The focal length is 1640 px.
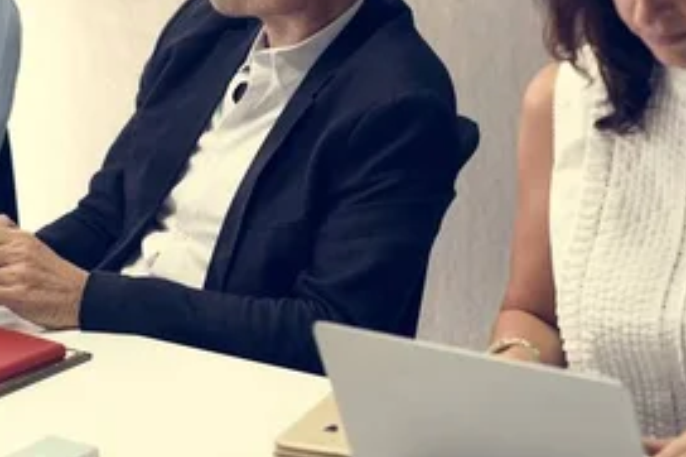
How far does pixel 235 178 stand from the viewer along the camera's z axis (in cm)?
233

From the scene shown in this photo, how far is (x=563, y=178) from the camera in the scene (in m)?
1.95

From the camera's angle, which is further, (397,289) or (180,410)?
(397,289)

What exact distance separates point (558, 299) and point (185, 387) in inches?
17.7

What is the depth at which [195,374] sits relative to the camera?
1.83 m

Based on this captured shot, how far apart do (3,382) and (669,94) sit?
815 millimetres

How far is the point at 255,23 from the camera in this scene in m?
2.46

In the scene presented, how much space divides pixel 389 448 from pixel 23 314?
27.4 inches

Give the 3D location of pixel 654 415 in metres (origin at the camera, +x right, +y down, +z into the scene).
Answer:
(0.35, 0.21, 1.88)

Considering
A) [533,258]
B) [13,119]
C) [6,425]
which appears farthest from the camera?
[13,119]

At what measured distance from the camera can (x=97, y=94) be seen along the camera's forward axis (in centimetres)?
350

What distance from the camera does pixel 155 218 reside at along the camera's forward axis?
2.41 m

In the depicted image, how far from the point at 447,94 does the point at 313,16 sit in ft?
0.85

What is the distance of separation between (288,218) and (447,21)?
0.85 meters

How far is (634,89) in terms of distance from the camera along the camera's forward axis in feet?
6.21

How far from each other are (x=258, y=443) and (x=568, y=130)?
23.0 inches

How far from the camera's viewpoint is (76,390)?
1766mm

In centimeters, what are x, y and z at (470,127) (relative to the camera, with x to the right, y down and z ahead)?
(17, -14, 225)

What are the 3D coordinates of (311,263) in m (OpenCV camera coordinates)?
(-0.04, 0.05, 2.20)

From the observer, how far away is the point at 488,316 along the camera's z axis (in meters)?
3.01

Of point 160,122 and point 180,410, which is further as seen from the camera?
point 160,122

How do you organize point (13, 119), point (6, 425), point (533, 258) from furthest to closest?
point (13, 119) > point (533, 258) > point (6, 425)

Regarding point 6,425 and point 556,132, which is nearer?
point 6,425
